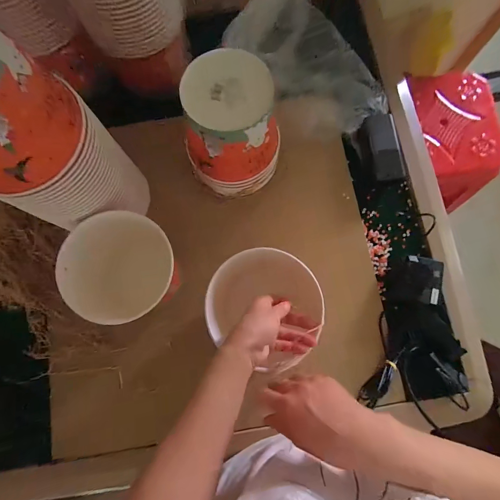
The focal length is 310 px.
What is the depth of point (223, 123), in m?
0.44
